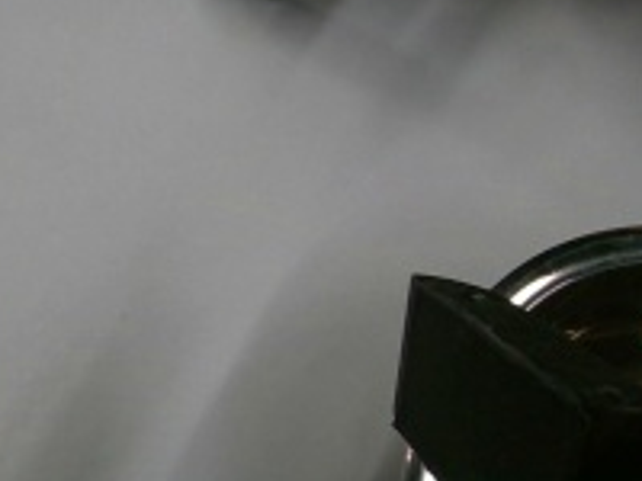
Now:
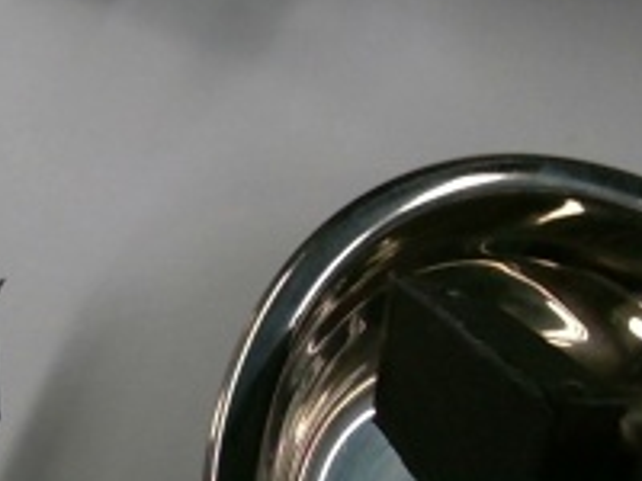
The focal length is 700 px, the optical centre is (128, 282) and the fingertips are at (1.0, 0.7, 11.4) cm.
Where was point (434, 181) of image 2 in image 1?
[606, 246]
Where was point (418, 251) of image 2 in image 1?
[582, 309]
